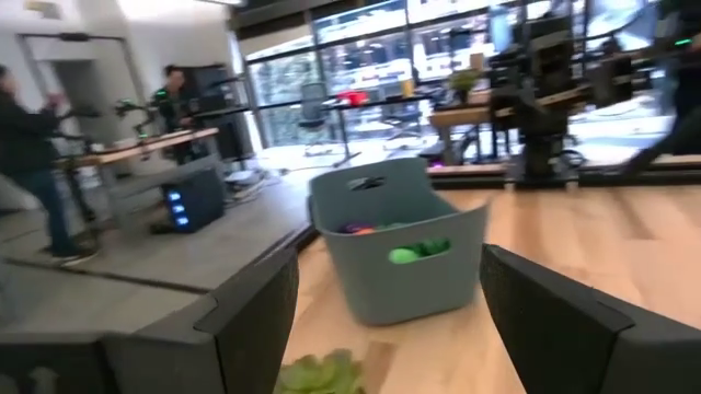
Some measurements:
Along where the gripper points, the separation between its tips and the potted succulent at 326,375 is 79 millimeters.
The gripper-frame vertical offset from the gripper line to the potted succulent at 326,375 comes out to 129 millimeters down.
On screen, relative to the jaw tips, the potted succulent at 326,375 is lower.
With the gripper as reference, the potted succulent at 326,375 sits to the left.
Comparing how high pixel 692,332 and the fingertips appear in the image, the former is lower.
